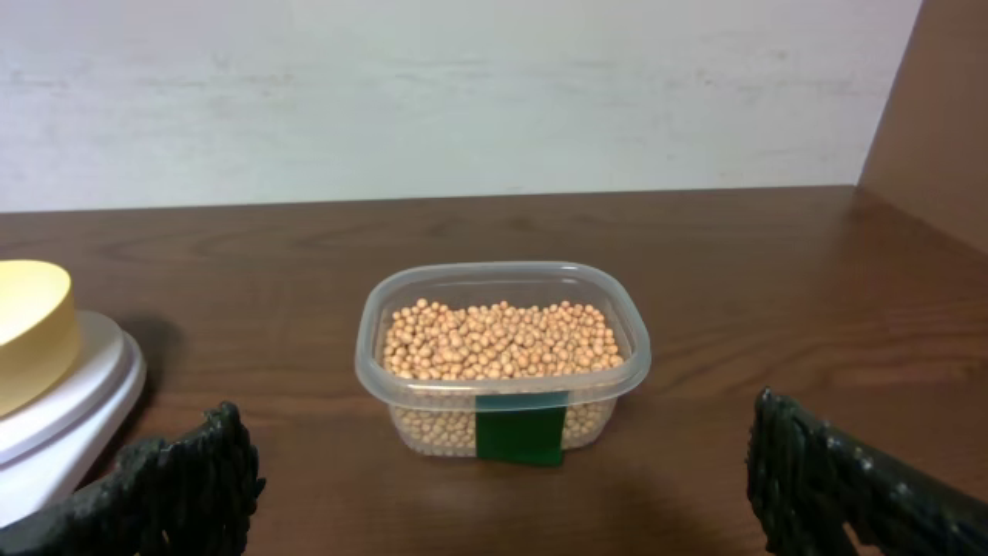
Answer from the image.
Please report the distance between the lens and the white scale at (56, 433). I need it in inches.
10.5 in
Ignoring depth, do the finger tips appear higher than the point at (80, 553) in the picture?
yes
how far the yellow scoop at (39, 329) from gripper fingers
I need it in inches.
11.5 in
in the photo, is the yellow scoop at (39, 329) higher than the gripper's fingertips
yes
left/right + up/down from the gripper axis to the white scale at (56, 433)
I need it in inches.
9.2 in left, 4.6 in down
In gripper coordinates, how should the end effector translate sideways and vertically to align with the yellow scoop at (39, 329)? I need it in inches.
9.4 in left, 2.5 in down
